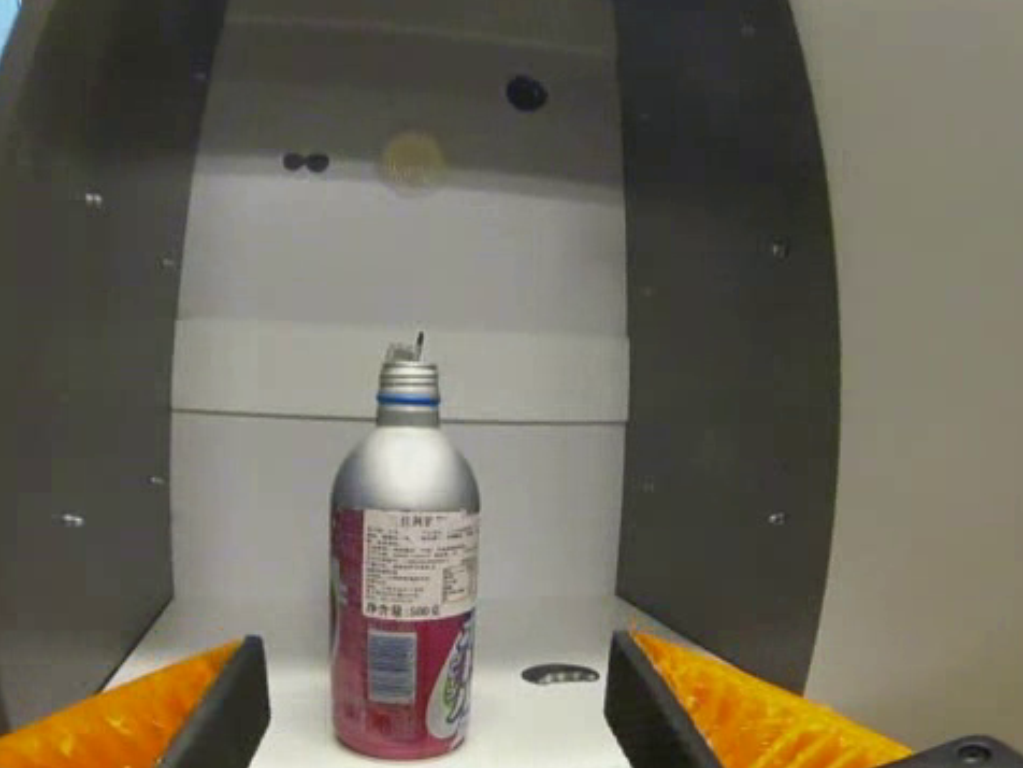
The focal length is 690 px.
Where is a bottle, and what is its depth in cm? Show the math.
Pixel: (402, 491)
Edge pixels: (332, 546), (478, 546)
Size in the image = 478 - 332 = 146 px
Physical size ≈ 5.6 cm
Depth = focal length * physical size / size in the image = 690 * 5.6 / 146 = 26.5 cm
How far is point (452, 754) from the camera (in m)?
0.250
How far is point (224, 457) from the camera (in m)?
0.461
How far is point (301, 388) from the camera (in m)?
0.474
